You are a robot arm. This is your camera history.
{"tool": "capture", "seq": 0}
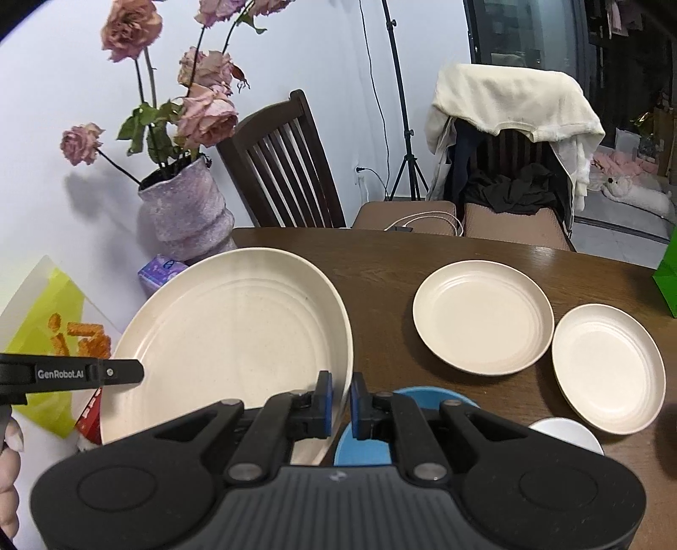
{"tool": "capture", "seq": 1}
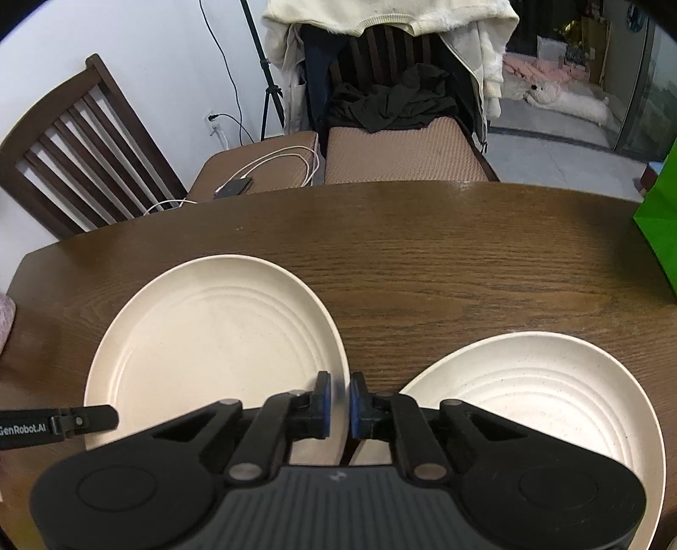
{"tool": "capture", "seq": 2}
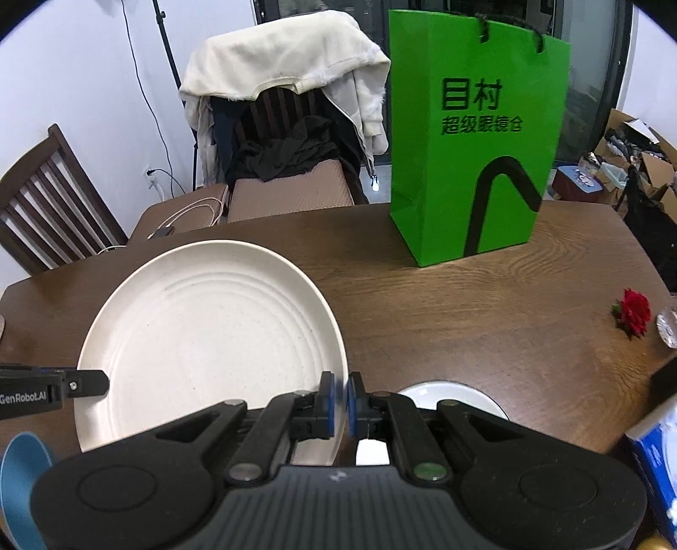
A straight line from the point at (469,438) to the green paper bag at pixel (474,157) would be 10.7 inches long.
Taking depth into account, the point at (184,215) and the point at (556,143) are 39.6 inches apart.
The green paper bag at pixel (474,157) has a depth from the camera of 10.0 inches.
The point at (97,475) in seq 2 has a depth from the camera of 1.7 inches.
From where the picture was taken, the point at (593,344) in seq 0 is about 12.8 inches away.
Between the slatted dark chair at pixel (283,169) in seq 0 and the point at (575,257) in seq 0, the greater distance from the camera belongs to the slatted dark chair at pixel (283,169) in seq 0.
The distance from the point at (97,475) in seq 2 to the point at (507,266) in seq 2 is 16.0 inches.
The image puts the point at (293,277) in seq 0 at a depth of 7.3 inches.
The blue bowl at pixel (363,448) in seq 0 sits 11.3 inches from the camera.
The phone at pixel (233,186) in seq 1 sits 27.3 inches from the camera.
